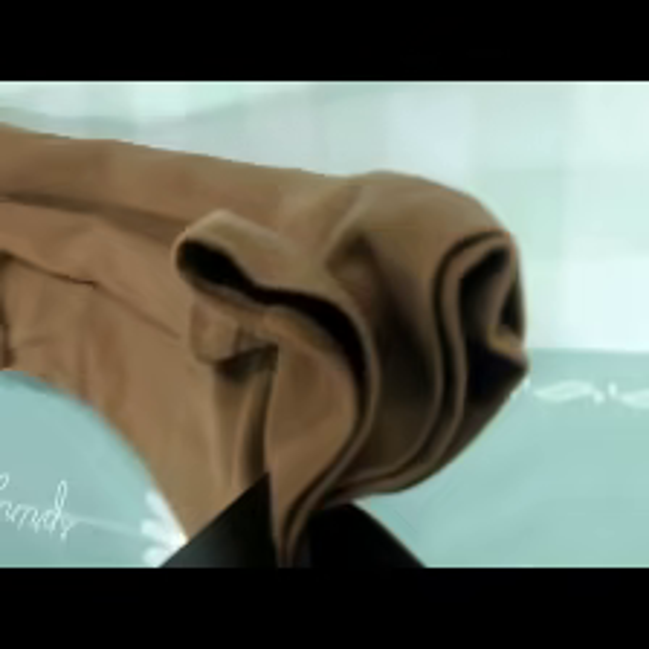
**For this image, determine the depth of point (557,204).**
about 28.5 cm

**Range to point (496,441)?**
about 31.8 cm

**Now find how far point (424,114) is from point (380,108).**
about 2.2 cm

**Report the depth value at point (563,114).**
about 27.6 cm

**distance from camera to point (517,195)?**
about 29.3 cm

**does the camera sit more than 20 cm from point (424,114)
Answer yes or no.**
yes

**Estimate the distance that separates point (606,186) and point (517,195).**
about 3.5 cm

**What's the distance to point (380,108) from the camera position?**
about 31.4 cm

